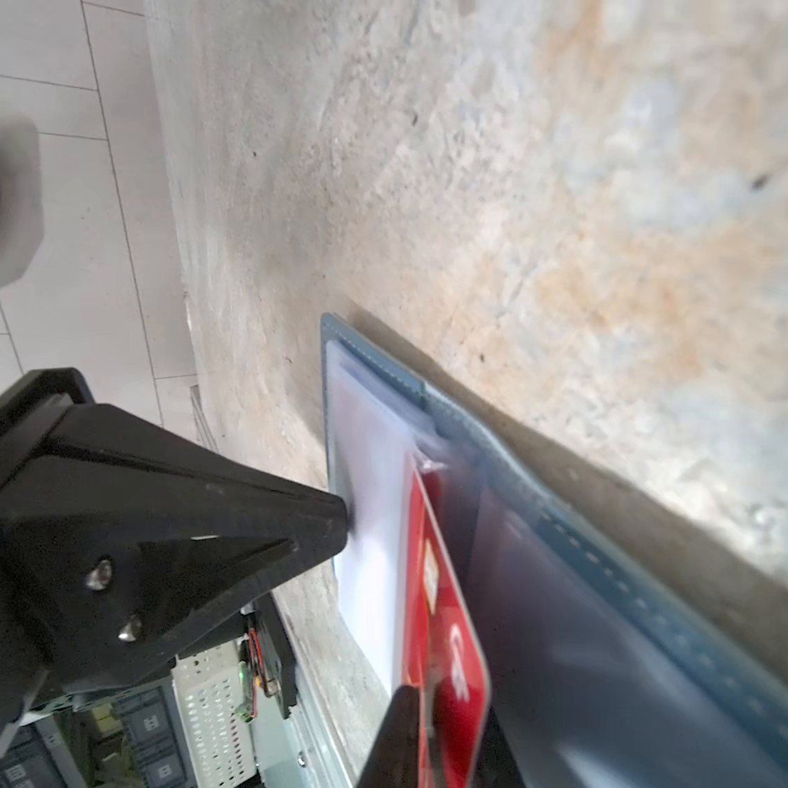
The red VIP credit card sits 0.09 meters from the camera.
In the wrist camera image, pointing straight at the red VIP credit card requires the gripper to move up.
